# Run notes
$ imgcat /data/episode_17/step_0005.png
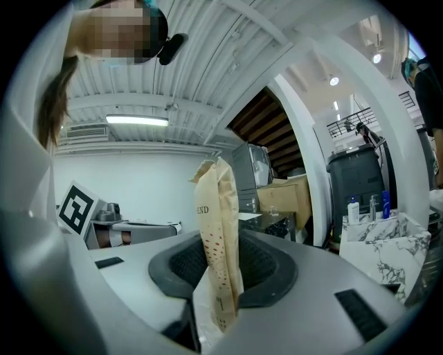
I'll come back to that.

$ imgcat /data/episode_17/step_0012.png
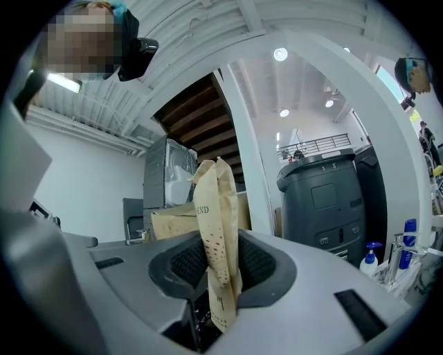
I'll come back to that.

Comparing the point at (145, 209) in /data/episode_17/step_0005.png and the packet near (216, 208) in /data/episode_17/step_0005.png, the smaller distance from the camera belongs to the packet near (216, 208) in /data/episode_17/step_0005.png.
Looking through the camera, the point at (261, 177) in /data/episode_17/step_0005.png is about 1.68 meters away.
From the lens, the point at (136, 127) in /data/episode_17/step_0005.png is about 1.99 meters away.
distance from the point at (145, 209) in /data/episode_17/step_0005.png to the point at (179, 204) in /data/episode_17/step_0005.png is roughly 0.90 meters
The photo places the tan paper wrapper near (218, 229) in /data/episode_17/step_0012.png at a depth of 0.08 meters.
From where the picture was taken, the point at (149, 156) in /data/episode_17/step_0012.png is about 1.21 meters away.
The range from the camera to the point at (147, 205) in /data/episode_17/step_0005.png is 2.35 meters.
